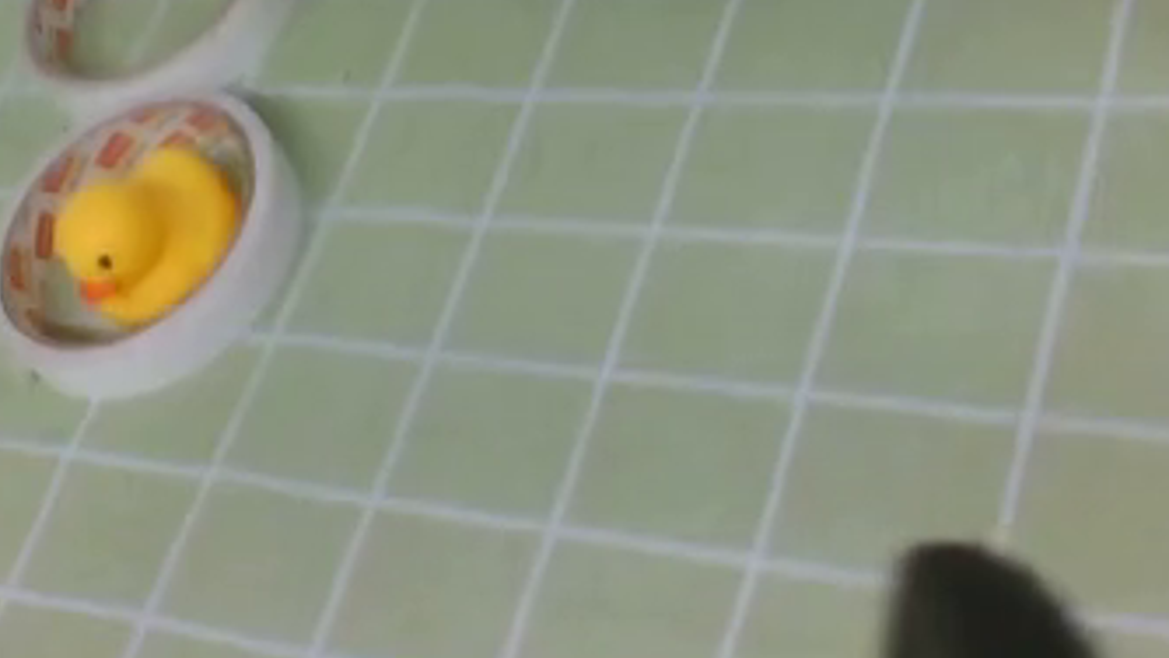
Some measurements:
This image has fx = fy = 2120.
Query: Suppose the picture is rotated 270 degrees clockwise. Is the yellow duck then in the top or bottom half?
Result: bottom
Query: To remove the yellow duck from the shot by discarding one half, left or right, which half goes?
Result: left
